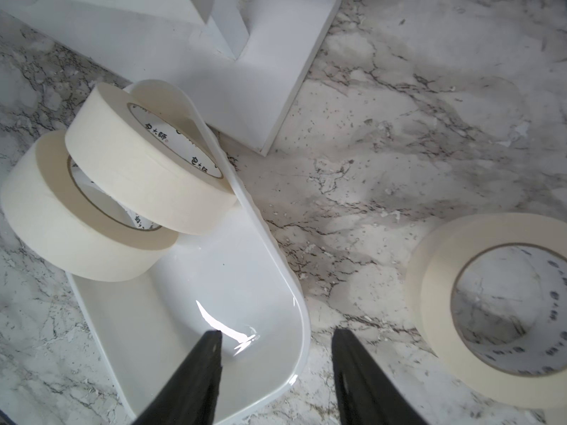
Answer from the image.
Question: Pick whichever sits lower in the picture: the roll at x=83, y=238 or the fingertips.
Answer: The fingertips

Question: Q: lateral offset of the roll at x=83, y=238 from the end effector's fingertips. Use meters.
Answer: 0.109 meters to the left

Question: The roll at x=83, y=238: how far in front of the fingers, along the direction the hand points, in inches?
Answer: Roughly 2.1 inches

